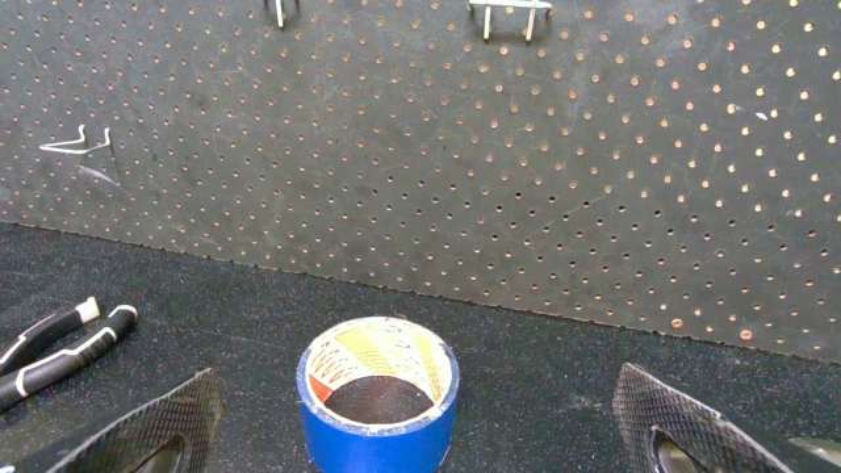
Depth-wise, along the approach, the pegboard seen at x=582, y=175 lies in front of the fingers by 23.1 centimetres.
Relative to the end effector, the pegboard seen at x=582, y=175 falls on the right.
The TCP must translate sideways to align with the blue tape roll seen at x=404, y=447, by 0.9 centimetres to the left.
The axial distance from the jaws to the blue tape roll seen at x=404, y=447 is 6.8 centimetres.
